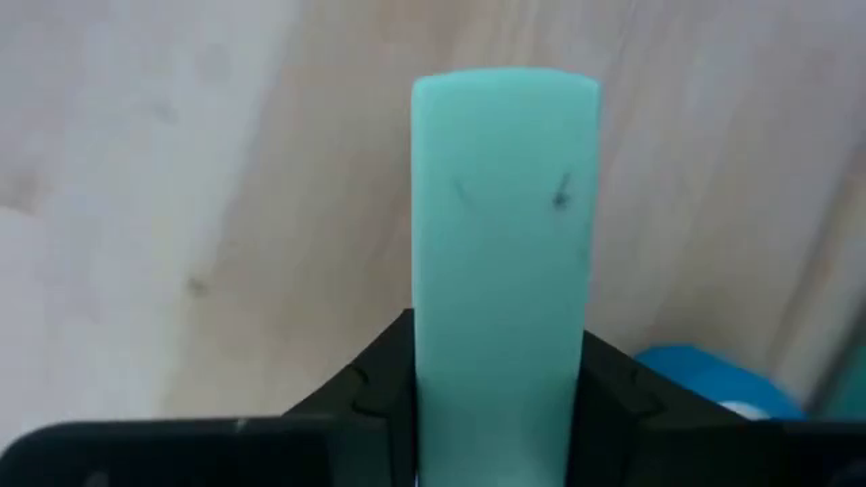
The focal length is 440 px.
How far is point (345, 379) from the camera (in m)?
0.070
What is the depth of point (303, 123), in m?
0.124
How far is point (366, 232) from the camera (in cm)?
12.9
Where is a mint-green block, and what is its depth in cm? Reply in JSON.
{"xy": [504, 121], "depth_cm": 6.3}
